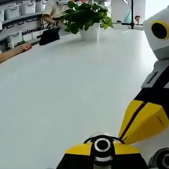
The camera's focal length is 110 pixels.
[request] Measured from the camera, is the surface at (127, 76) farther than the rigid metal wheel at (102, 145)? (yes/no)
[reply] yes
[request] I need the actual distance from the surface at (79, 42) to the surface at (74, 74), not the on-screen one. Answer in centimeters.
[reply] The distance is about 46.7 cm.
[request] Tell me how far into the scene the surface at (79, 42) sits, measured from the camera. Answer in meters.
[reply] Somewhere near 0.719 m.
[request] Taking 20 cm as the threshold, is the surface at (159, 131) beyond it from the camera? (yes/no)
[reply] no
